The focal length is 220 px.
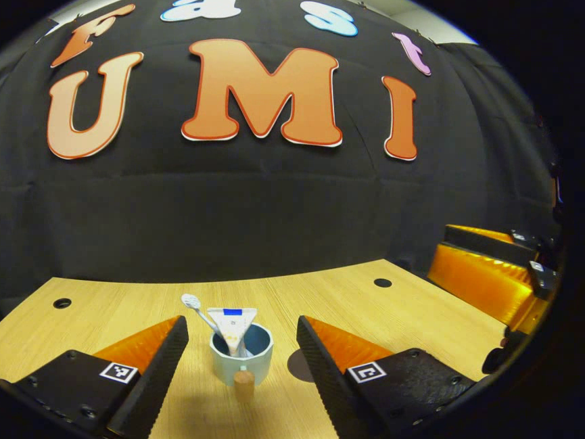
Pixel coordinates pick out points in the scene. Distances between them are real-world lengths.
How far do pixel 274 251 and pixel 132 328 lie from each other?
430 mm

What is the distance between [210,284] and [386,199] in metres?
0.635

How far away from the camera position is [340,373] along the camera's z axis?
0.074 m

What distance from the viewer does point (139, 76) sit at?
1.047 ft

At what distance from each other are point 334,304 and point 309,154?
430 mm

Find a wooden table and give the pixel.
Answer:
(414, 313)

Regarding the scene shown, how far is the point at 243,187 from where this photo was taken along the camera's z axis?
51.1 centimetres

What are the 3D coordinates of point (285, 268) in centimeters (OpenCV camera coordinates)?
(-1.8, 16.7, 63.4)

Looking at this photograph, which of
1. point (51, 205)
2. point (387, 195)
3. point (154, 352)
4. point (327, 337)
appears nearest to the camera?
point (154, 352)

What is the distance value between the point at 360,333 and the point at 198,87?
0.717 meters

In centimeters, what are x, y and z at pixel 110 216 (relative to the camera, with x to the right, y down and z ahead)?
(-45.2, -1.0, 40.3)

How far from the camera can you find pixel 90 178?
353 millimetres

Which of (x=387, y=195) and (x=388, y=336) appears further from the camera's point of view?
(x=387, y=195)

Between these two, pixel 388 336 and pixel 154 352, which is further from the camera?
pixel 388 336

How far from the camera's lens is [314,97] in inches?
19.49

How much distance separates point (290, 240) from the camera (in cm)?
60.7

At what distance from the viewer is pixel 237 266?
1.888 ft

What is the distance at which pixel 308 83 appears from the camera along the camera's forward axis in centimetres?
47.6
